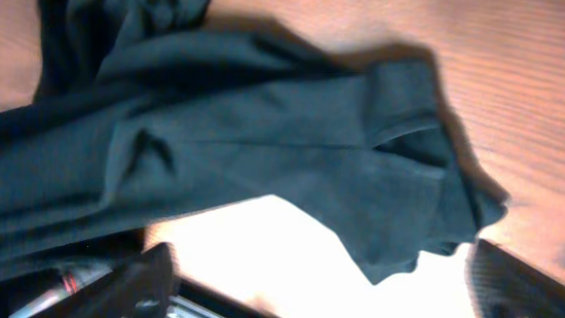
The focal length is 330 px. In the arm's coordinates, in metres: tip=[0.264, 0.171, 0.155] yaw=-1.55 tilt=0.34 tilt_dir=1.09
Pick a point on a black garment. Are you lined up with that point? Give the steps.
Black garment: pixel (182, 121)
Spot straight below the gripper: (382, 143)
Error right in the picture ~ -0.147 m
Error up in the picture ~ 0.009 m
Picture right, in the arm's axes = (cos(yaw), sin(yaw)) = (cos(-1.55), sin(-1.55)) = (0.021, -1.000)
Picture up, in the arm's axes = (-sin(yaw), cos(yaw)) = (1.000, 0.021)
Move = error right * picture right + error up * picture up = -0.147 * (0.021, -1.000) + 0.009 * (1.000, 0.021) = (0.006, 0.147) m
Goal = tip + move = (0.264, 0.171) + (0.006, 0.147) = (0.270, 0.318) m
Length of the move = sqrt(0.006**2 + 0.147**2) = 0.147 m
Lined up (within 0.02 m)? 0.147 >= 0.02, so no
